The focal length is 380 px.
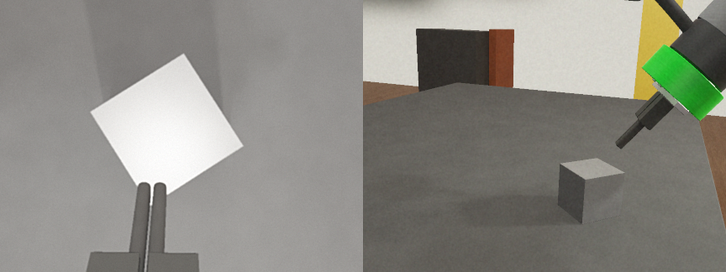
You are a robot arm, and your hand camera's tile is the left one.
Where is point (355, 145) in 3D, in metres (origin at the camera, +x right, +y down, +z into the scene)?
(0.111, 0.006, 0.247)

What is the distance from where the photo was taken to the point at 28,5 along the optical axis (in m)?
0.247

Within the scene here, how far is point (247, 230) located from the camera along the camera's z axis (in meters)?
0.240

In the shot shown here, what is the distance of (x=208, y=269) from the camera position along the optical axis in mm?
237

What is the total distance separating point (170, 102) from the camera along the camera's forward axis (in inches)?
7.46

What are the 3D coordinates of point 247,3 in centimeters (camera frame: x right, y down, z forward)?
(4.3, -8.7, 25.2)

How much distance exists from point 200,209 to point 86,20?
0.142 meters

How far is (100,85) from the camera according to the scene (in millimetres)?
244

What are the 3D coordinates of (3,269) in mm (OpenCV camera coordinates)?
(-110, 83, 233)

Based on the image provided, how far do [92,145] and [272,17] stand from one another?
143 millimetres

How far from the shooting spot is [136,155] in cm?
18.7

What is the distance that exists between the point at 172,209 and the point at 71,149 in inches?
2.92

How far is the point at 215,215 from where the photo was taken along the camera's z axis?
240 millimetres

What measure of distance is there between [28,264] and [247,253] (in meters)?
0.136

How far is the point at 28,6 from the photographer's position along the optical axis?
247 mm

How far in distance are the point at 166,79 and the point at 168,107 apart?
0.014m

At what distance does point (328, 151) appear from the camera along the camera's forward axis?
24.6 centimetres
